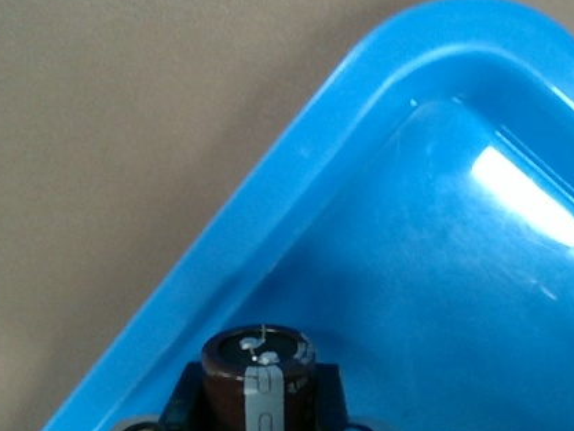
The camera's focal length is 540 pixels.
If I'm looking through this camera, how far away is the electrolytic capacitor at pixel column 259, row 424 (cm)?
About 12.7 cm.

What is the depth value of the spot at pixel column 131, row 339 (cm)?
The spot at pixel column 131, row 339 sits about 15.1 cm away.

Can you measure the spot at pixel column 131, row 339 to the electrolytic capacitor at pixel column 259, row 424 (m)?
It comes to 0.047 m.

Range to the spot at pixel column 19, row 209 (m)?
About 0.176 m from the camera.

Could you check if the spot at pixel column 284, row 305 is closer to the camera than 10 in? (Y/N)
Y

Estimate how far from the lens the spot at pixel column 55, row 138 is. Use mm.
170 mm.

